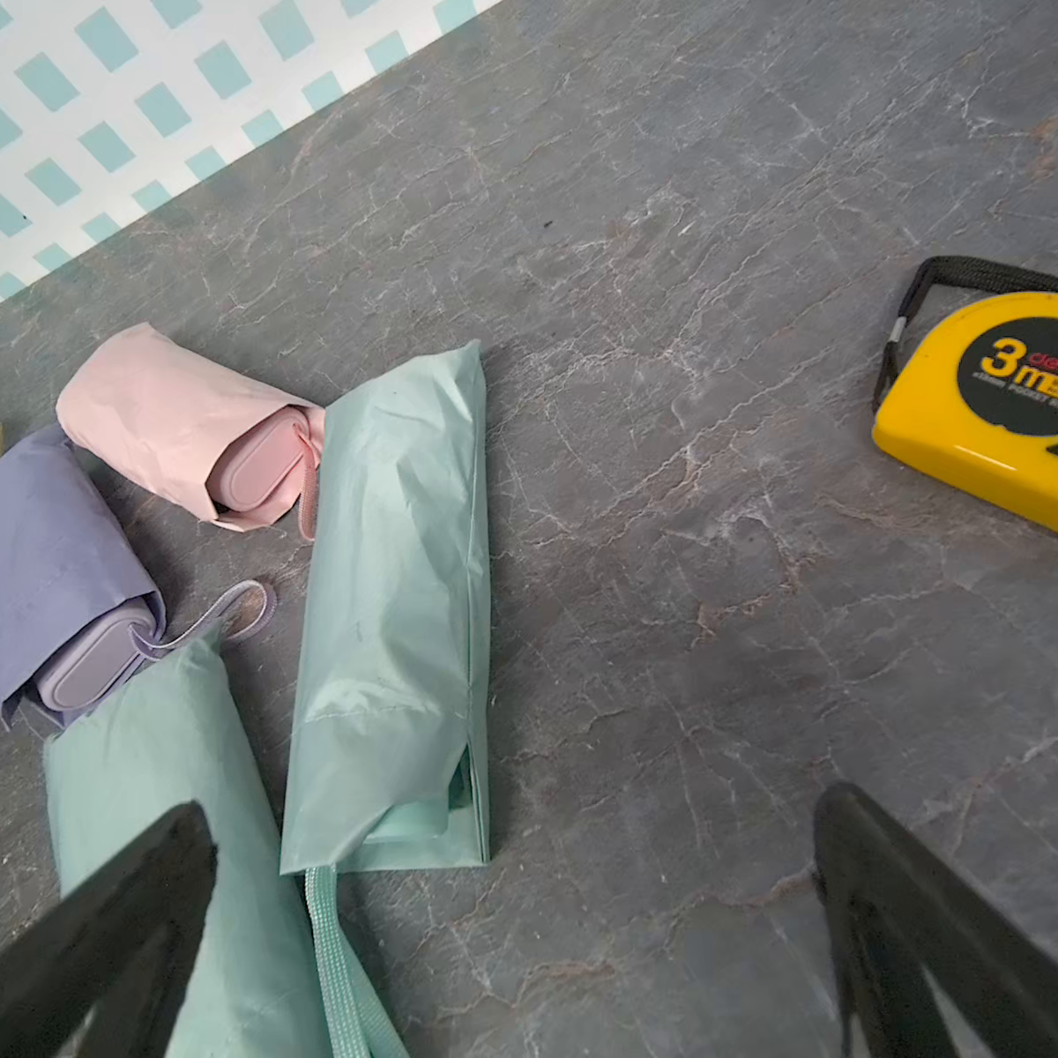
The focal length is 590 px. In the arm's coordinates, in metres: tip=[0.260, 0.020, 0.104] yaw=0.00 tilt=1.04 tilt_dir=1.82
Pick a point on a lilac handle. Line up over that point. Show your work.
Lilac handle: pixel (95, 655)
Spot straight below the gripper: (629, 867)
Offset right in the image ≈ -0.228 m
Offset up in the image ≈ 0.075 m
Image right, in the arm's axes = (cos(yaw), sin(yaw)) = (cos(0.00), sin(0.00)) = (1.000, 0.000)
Image up, in the arm's axes = (-sin(yaw), cos(yaw)) = (0.000, 1.000)
Move = offset right * image right + offset up * image up = -0.228 * (1.000, 0.000) + 0.075 * (0.000, 1.000) = (-0.228, 0.075) m
Target = tip + move = (0.260, 0.020) + (-0.228, 0.075) = (0.032, 0.095) m
Length of the move = sqrt((-0.228)^2 + 0.075^2) = 0.240 m
Lined up already (within 0.02 m)? 0.240 >= 0.02, so no
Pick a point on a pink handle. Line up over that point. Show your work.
Pink handle: pixel (257, 473)
Spot straight below the gripper: (629, 867)
Offset right in the image ≈ -0.152 m
Offset up in the image ≈ 0.147 m
Image right, in the arm's axes = (cos(yaw), sin(yaw)) = (cos(0.00), sin(0.00)) = (1.000, 0.000)
Image up, in the arm's axes = (-sin(yaw), cos(yaw)) = (0.000, 1.000)
Move = offset right * image right + offset up * image up = -0.152 * (1.000, 0.000) + 0.147 * (0.000, 1.000) = (-0.152, 0.147) m
Target = tip + move = (0.260, 0.020) + (-0.152, 0.147) = (0.108, 0.167) m
Length of the move = sqrt((-0.152)^2 + 0.147^2) = 0.211 m
Lined up already (within 0.02 m)? 0.211 >= 0.02, so no
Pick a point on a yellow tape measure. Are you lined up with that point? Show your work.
Yellow tape measure: pixel (1025, 413)
Spot straight below the gripper: (629, 867)
Offset right in the image ≈ 0.123 m
Offset up in the image ≈ 0.099 m
Image right, in the arm's axes = (cos(yaw), sin(yaw)) = (cos(0.00), sin(0.00)) = (1.000, 0.000)
Image up, in the arm's axes = (-sin(yaw), cos(yaw)) = (0.000, 1.000)
Move = offset right * image right + offset up * image up = 0.123 * (1.000, 0.000) + 0.099 * (0.000, 1.000) = (0.123, 0.099) m
Target = tip + move = (0.260, 0.020) + (0.123, 0.099) = (0.383, 0.119) m
Length of the move = sqrt(0.123^2 + 0.099^2) = 0.158 m
Lined up (within 0.02 m)? 0.158 >= 0.02, so no
